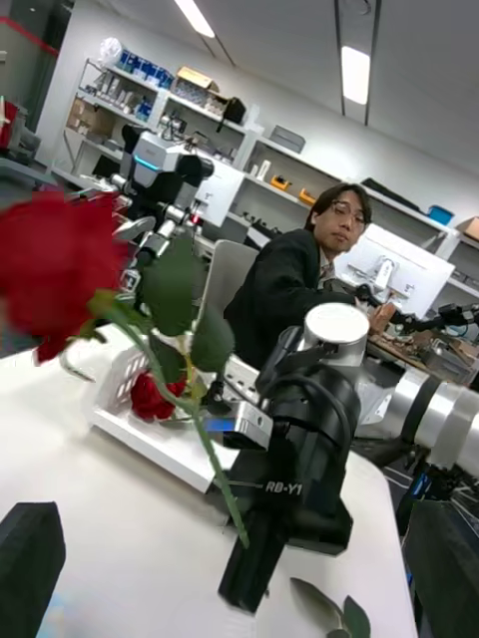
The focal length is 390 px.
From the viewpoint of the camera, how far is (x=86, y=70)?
543.2cm

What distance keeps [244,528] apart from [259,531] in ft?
0.048

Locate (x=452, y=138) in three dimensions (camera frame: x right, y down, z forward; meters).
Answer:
(2.362, -1.995, 4.253)

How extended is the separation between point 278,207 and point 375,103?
5.167 ft

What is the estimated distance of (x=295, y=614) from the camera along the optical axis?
460 millimetres

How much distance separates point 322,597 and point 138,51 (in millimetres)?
6334

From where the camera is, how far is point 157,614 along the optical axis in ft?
1.272

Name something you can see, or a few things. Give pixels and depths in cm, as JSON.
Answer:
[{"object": "red flower", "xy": [150, 397], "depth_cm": 63.4}]

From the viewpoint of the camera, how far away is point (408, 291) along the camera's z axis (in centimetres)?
247.1

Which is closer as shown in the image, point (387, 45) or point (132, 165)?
point (132, 165)

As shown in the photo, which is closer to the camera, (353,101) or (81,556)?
(81,556)

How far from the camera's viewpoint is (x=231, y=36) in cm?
445.7

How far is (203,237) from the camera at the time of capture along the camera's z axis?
10.073ft

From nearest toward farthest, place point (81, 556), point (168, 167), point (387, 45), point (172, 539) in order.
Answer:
point (81, 556) < point (172, 539) < point (168, 167) < point (387, 45)

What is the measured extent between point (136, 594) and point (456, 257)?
4.980m

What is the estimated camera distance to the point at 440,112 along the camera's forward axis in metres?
3.950

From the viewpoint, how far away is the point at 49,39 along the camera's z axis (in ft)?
17.749

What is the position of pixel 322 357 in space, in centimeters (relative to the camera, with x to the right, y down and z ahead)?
(8.2, 3.7, 37.7)
